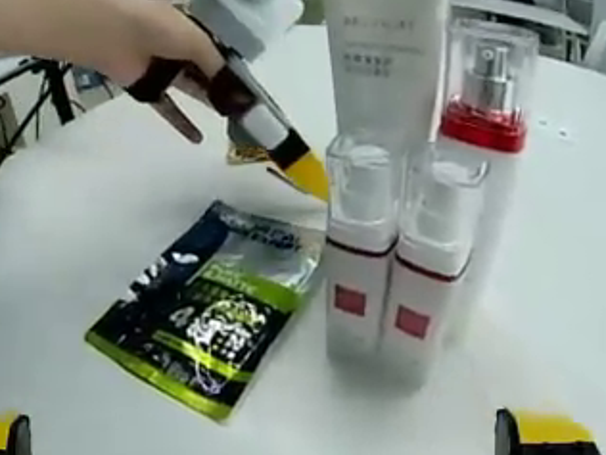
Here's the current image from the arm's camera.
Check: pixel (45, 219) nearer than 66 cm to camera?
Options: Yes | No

Yes

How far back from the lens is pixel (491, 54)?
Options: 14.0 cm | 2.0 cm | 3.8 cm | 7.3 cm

14.0 cm

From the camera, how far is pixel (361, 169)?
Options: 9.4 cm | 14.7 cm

14.7 cm

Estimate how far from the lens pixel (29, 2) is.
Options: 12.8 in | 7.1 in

7.1 in

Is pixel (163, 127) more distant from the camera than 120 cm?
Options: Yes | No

No

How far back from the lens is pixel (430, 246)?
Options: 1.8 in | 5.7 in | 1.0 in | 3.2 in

5.7 in

